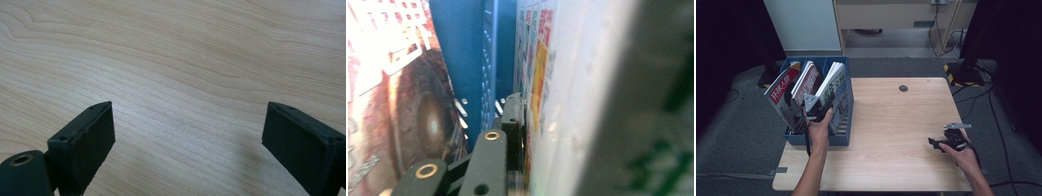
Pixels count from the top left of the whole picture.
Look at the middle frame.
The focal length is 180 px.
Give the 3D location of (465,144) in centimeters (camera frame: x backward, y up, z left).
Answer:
(-21.5, -5.7, 6.8)

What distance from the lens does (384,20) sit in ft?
0.303

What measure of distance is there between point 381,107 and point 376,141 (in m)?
0.015

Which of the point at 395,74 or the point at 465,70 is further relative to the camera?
the point at 465,70

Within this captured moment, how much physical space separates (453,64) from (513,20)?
0.271 ft

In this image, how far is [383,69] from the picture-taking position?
84 mm

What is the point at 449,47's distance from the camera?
189 millimetres

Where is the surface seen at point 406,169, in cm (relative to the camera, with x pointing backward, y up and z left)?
(-9.2, -3.8, 6.0)

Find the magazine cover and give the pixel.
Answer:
(560, 106)

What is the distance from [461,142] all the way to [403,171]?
0.372ft

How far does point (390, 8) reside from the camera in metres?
0.101

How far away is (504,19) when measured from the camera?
19.0cm

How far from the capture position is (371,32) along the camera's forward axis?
0.080 metres

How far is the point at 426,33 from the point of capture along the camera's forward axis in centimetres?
14.6

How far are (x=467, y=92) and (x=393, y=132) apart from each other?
0.134 meters

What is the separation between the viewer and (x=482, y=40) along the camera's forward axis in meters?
0.183

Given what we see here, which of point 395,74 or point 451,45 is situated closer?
point 395,74

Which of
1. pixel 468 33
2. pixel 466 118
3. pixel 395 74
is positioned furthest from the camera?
pixel 466 118
